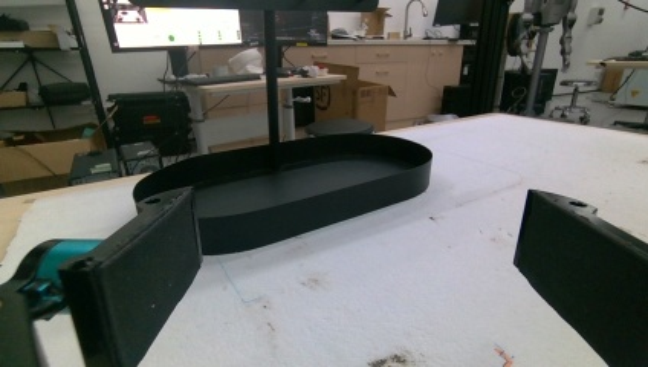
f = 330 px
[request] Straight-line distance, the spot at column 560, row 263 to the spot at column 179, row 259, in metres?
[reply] About 0.096 metres
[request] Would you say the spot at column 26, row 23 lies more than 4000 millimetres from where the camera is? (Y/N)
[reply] N
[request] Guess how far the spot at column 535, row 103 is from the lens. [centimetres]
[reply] About 385.5 centimetres
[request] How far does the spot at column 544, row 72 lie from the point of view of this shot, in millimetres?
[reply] About 3800 millimetres
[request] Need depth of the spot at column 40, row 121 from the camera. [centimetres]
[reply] About 252.7 centimetres
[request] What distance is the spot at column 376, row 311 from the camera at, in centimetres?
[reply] About 18.4 centimetres
